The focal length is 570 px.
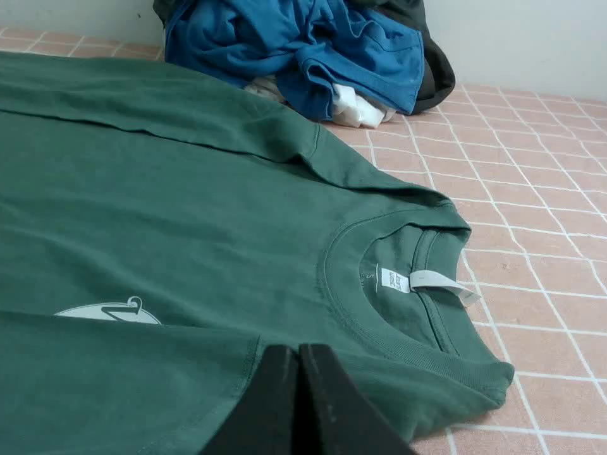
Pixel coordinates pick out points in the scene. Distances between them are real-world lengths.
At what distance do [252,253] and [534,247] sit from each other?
8.75 inches

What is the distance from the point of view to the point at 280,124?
0.518 m

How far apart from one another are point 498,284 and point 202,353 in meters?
0.217

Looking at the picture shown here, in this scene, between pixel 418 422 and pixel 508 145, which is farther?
pixel 508 145

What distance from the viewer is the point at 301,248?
0.407 metres

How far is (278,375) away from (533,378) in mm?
282

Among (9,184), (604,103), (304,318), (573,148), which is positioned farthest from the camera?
(604,103)

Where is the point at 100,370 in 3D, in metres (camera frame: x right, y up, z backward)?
(-0.105, -0.074, -0.293)

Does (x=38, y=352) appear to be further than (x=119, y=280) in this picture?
No

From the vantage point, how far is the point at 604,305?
1.327 feet

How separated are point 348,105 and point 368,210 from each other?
0.149m

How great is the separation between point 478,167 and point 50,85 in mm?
410

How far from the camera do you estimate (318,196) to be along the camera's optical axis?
0.469m

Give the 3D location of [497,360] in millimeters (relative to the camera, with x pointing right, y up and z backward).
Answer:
(114, -78, -341)

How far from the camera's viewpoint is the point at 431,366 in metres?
0.329

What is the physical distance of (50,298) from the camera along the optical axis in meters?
0.331

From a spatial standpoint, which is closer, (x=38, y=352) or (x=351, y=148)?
(x=38, y=352)

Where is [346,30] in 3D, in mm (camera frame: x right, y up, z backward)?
(42, 190, -562)

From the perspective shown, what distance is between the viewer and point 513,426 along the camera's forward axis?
308 mm

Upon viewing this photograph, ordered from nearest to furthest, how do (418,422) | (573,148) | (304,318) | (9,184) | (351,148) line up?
(418,422) < (304,318) < (9,184) < (351,148) < (573,148)

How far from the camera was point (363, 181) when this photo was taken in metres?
0.491

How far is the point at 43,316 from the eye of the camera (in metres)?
0.316

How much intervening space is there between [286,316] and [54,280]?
143mm
